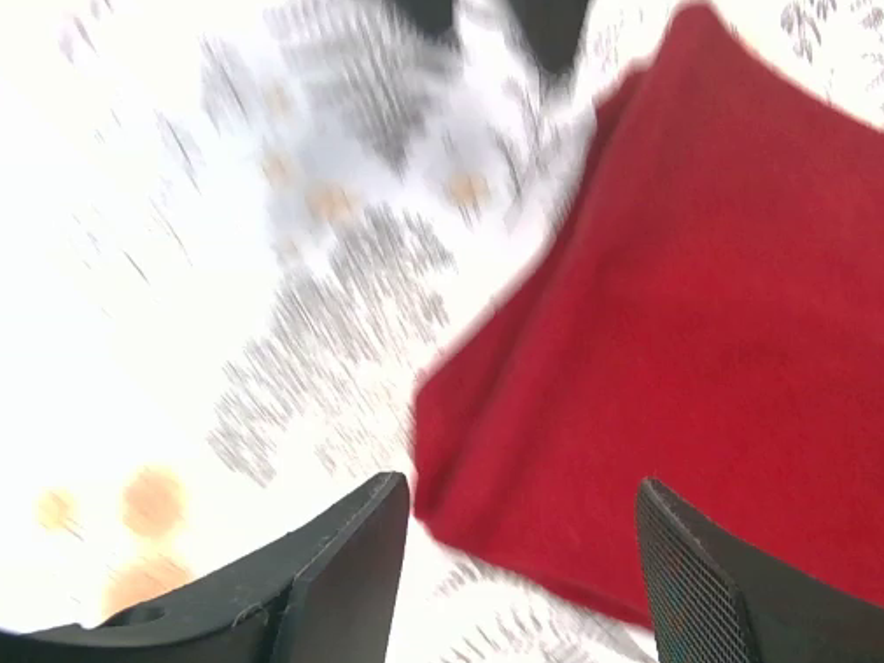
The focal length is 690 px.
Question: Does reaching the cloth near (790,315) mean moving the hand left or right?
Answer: Right

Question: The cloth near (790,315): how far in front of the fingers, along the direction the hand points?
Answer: 11.8 centimetres

